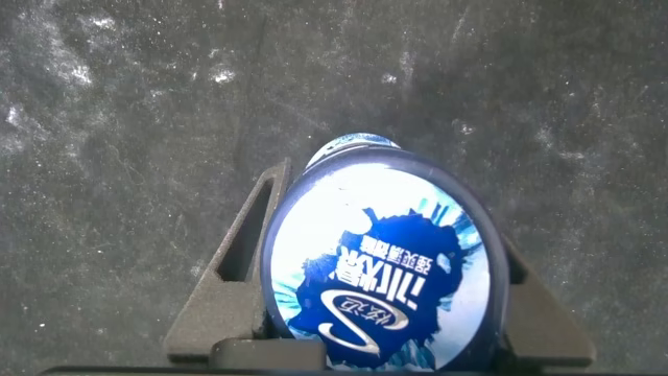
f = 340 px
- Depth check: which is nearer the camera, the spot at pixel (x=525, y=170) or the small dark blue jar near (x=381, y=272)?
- The small dark blue jar near (x=381, y=272)
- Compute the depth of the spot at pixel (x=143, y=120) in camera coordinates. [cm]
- 14.0 centimeters
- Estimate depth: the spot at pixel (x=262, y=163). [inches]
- 5.6 inches
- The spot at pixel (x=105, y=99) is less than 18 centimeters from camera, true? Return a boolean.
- True
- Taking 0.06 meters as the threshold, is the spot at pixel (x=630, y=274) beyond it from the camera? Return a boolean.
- True
